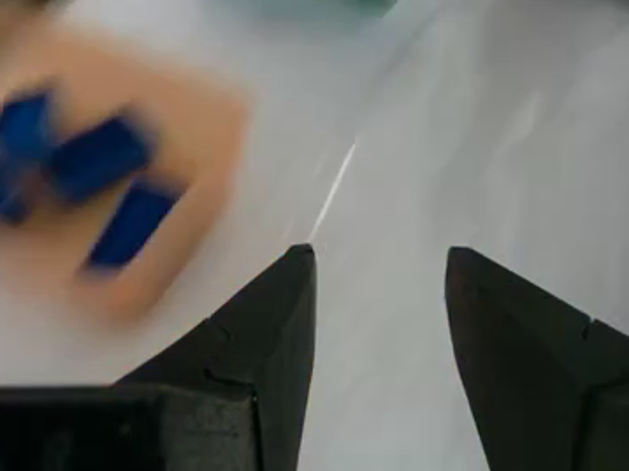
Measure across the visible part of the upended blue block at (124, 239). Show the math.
True span ≈ 5.1 cm
Opposite edges: (107, 269), (156, 188)
Span in pixels = sqrt((156 - 107)^2 + (269 - 188)^2) = 95 px
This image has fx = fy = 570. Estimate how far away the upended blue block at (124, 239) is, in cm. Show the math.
Distance from the camera = focal length * true span / span in pixels = 570 * 5.1 / 95 = 30.6 cm
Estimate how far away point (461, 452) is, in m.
0.27
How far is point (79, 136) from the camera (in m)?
0.32
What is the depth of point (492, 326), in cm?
8.2
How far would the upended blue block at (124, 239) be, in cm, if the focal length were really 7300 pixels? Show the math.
Distance from the camera = focal length * true span / span in pixels = 7300 * 5.1 / 95 = 391.9 cm
